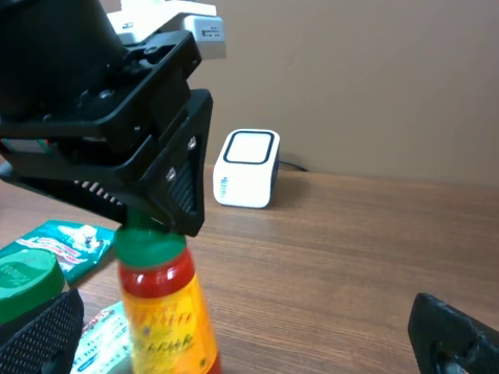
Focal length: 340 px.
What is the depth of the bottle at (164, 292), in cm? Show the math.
Actual size ≈ 4.5 cm
Opposite edges: (123, 298), (201, 287)
Size in pixels = √((201 - 123)² + (298 - 287)²) = 79 px
Depth = focal length × actual size / size in pixels = 340 × 4.5 / 79 = 19.4 cm
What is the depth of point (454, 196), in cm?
53.6
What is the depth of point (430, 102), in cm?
53.6
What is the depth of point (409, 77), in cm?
52.9
